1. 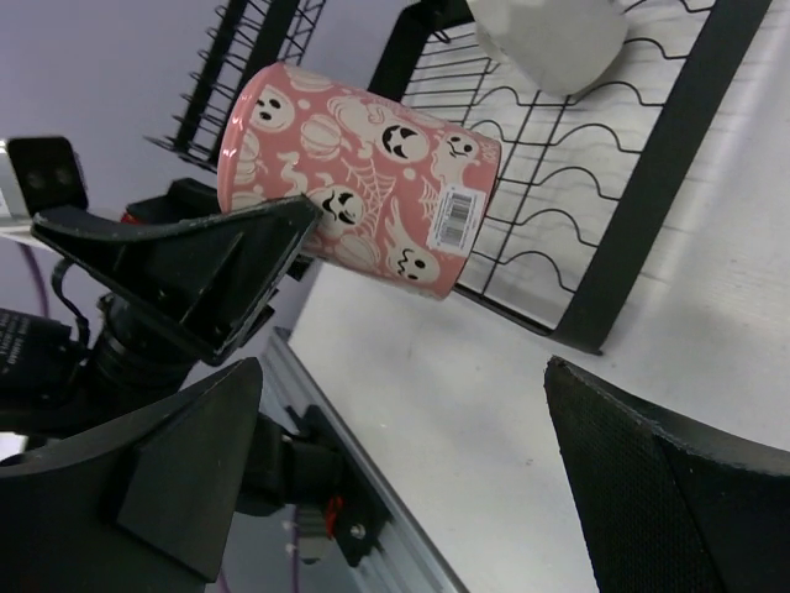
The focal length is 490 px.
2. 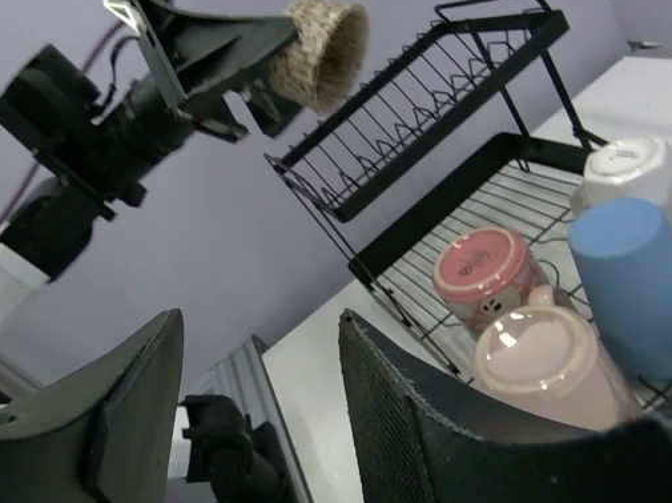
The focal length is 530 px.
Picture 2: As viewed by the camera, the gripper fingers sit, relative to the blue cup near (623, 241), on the left.
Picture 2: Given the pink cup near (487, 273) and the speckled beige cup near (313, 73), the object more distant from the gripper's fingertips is the pink cup.
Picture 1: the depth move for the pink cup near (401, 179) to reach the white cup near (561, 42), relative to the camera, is farther
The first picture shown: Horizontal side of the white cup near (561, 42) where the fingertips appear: left
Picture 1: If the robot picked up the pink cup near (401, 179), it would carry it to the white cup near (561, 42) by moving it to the right in the frame.
